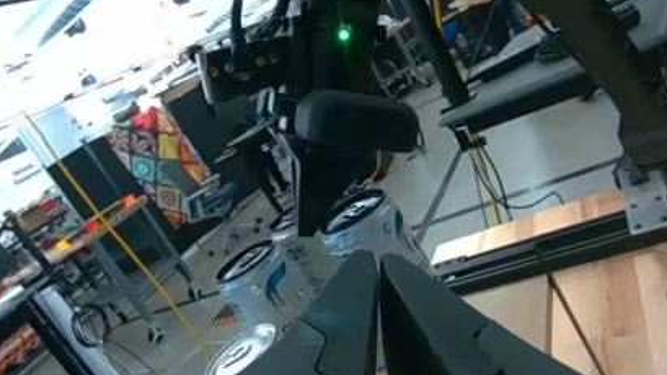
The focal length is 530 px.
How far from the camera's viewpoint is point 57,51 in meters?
4.587

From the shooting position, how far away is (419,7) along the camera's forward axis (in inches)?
44.46

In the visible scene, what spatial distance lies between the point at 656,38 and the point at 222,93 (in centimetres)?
87.0

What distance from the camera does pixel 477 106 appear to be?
111.1cm

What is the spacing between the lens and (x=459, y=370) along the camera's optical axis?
6.1 cm

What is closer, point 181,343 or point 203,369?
point 203,369

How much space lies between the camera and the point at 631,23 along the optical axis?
1.006 metres

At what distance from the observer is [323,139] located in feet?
0.878

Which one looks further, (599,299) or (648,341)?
(599,299)

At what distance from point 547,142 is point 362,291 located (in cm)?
366.3

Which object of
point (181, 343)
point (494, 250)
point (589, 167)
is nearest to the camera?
point (494, 250)

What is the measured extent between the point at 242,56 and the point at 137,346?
3866 millimetres

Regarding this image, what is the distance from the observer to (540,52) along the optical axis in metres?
1.103

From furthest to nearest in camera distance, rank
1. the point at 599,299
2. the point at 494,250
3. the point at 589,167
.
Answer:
the point at 589,167 → the point at 494,250 → the point at 599,299

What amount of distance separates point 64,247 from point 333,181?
3.624 meters

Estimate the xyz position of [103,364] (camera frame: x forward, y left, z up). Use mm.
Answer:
(3151, 1382, -1062)

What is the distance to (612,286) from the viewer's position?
0.622m

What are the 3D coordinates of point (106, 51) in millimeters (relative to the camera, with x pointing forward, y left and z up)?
(4801, 2085, 1252)

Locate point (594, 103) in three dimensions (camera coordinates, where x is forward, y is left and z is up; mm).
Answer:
(3571, -1766, 570)

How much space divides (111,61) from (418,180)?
3000mm

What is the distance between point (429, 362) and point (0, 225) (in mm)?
3599

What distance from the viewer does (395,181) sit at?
437.4cm
